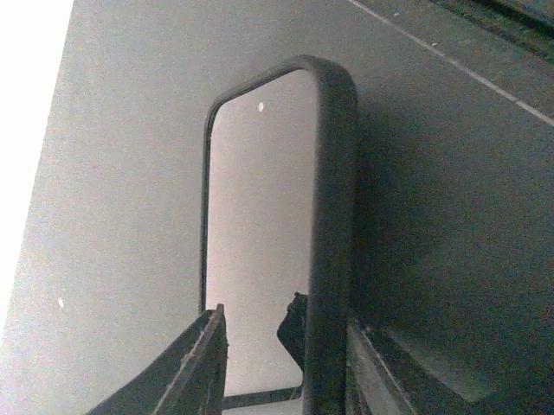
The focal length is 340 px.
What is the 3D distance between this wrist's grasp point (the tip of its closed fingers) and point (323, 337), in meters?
0.021

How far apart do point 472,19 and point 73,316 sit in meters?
0.324

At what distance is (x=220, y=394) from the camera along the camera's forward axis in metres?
0.087

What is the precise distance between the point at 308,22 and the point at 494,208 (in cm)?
8.4

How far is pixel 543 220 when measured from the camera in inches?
2.91

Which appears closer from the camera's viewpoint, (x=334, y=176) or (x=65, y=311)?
(x=334, y=176)

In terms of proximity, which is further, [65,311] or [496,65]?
[65,311]

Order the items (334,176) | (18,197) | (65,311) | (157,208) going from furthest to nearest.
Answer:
(18,197) > (65,311) > (157,208) > (334,176)

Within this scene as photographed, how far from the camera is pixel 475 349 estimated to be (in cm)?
8.3

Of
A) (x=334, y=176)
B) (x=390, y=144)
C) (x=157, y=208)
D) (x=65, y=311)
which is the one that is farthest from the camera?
(x=65, y=311)

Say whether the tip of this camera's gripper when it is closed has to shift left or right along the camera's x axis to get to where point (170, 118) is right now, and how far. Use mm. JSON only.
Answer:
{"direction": "left", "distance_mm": 57}

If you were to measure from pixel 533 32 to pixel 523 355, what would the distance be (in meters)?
0.075

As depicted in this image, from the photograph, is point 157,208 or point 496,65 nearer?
point 496,65

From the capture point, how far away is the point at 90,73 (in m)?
0.247

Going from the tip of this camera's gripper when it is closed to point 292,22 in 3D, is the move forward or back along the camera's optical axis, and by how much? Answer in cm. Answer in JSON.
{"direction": "forward", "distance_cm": 2.5}

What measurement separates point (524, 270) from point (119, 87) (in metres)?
0.227

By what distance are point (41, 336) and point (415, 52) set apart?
0.419m

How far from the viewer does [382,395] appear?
6.0 cm

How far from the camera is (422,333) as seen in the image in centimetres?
9.2

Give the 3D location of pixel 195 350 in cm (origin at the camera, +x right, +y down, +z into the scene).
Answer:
(-1.6, 2.9, 6.8)

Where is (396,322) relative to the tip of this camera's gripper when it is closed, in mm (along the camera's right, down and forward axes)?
(33, 0, 2)

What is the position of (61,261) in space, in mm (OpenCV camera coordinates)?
(-189, 47, 299)

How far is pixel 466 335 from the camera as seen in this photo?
0.277 ft

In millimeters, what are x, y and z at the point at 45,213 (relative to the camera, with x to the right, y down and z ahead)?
(-224, 5, 329)

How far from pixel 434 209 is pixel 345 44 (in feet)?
0.192

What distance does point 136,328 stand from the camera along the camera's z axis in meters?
0.205

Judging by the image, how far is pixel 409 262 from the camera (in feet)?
0.309
